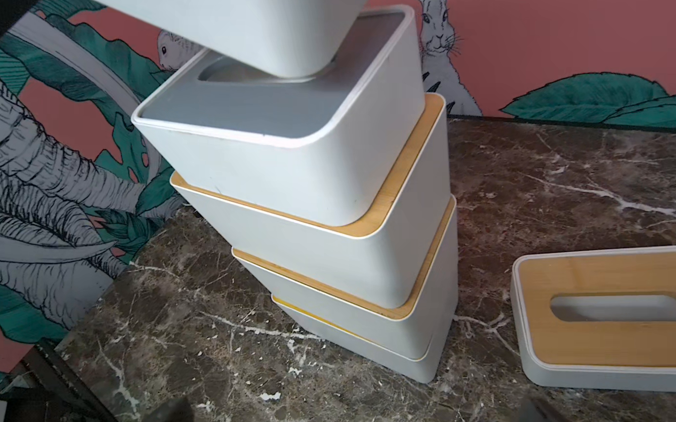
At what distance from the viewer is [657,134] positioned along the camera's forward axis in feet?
1.583

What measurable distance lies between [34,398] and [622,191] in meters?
0.826

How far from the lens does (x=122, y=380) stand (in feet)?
1.745

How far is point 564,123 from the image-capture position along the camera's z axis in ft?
1.888

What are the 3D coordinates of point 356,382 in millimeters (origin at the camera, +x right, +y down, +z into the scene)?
(25, 206, 410)

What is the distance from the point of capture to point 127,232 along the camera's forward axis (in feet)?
2.473

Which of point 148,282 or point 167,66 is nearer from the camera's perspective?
point 148,282

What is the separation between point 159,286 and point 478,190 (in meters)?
0.605

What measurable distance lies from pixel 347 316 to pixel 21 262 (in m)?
0.666

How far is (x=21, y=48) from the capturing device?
571 mm

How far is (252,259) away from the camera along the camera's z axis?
331mm

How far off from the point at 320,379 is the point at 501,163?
0.429 m

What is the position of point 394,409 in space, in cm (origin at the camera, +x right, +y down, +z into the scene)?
(6.8, 22.1, 37.8)

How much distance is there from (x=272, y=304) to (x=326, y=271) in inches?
11.92

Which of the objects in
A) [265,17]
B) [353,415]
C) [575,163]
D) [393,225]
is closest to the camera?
[265,17]

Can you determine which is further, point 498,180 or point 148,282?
point 148,282

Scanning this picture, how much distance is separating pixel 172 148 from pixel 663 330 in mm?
449

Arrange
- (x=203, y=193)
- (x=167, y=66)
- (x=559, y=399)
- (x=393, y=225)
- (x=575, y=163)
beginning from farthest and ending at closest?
(x=167, y=66), (x=575, y=163), (x=559, y=399), (x=203, y=193), (x=393, y=225)

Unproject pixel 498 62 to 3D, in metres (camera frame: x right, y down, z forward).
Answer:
(0.279, -0.239, 0.569)

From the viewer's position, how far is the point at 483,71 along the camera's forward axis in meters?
0.593

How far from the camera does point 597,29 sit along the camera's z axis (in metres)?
0.468

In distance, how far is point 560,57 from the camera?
516 mm

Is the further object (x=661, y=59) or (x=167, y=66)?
(x=167, y=66)
